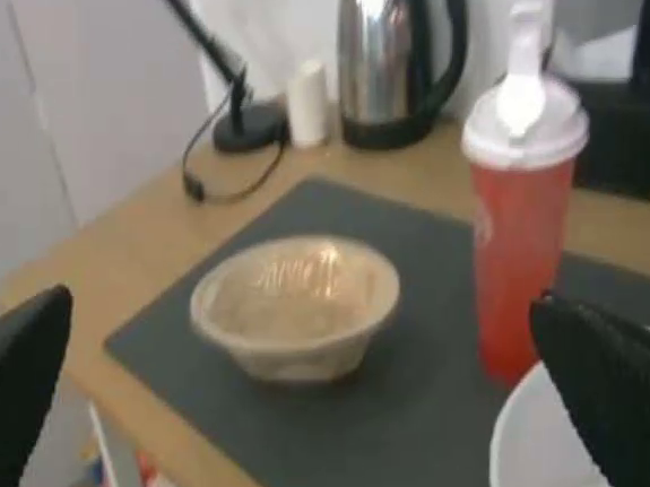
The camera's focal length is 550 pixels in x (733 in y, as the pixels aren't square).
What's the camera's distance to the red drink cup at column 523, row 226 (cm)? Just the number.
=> 45.3
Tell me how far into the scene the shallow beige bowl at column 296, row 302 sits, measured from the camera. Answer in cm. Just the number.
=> 59.7
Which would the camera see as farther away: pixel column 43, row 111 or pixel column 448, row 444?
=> pixel column 43, row 111
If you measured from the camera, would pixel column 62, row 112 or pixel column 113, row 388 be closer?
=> pixel column 113, row 388
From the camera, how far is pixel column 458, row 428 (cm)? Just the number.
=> 49.1
